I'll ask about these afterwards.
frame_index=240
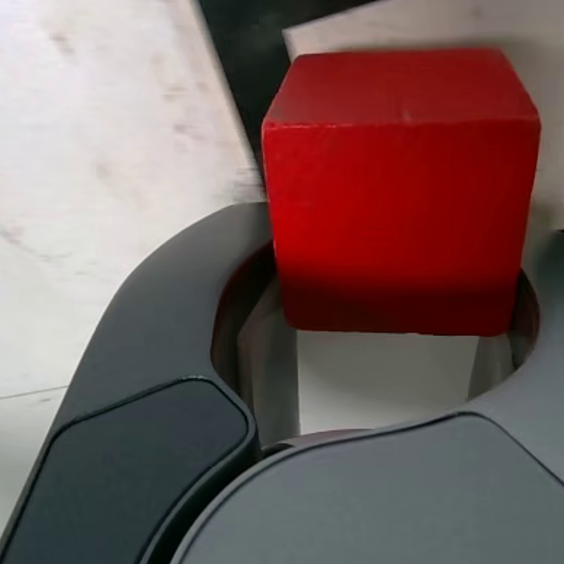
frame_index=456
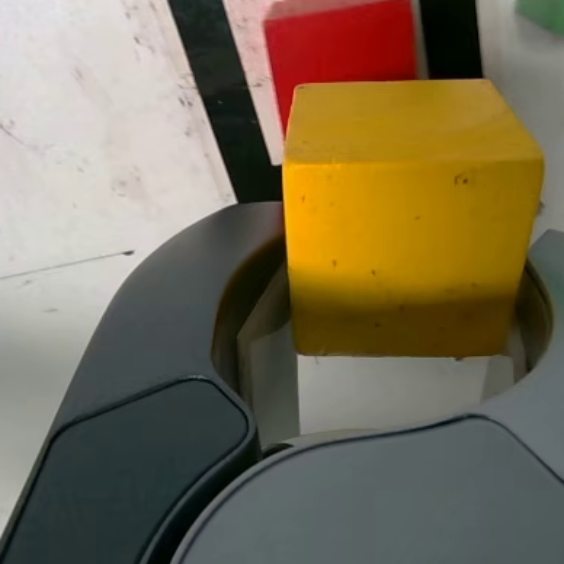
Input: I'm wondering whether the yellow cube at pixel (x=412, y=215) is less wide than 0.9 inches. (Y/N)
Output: N
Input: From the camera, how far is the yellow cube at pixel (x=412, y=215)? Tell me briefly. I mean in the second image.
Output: The camera sees the yellow cube at pixel (x=412, y=215) at a depth of 3.4 inches.
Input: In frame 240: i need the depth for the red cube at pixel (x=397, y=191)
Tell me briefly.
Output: From the lens, the red cube at pixel (x=397, y=191) is about 3.4 inches away.
